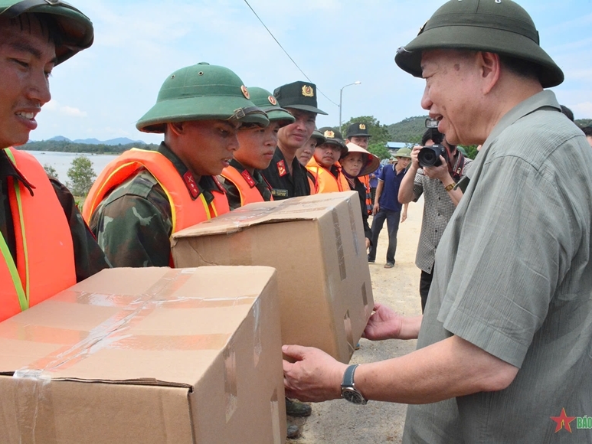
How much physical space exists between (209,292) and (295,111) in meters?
3.25

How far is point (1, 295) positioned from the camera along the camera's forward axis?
40.6 inches

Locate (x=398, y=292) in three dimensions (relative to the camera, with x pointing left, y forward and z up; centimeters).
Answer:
(-138, 571, -94)

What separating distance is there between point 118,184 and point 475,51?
158 centimetres

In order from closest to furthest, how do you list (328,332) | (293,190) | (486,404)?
(486,404)
(328,332)
(293,190)

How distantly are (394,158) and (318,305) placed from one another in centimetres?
866

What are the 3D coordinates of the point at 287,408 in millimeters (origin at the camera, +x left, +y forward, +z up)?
(59, 2997, -1315)

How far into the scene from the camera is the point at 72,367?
2.37 feet

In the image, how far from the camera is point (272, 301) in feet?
3.80

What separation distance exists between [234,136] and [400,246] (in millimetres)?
7065

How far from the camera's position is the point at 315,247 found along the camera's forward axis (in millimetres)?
1377

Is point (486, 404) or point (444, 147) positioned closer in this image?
point (486, 404)

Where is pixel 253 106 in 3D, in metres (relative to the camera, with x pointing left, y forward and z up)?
(0.21, 2.12, 0.58)

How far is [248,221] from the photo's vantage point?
58.3 inches

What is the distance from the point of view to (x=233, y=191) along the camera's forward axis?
9.07 ft

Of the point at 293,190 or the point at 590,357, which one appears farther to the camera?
the point at 293,190

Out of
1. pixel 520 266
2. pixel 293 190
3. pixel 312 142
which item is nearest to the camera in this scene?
pixel 520 266

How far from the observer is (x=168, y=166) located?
1975 millimetres

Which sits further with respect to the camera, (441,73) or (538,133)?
(441,73)

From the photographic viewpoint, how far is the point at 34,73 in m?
1.19

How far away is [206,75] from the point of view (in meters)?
2.12

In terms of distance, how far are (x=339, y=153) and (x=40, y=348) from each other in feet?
15.5

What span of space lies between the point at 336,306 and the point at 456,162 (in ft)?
7.90
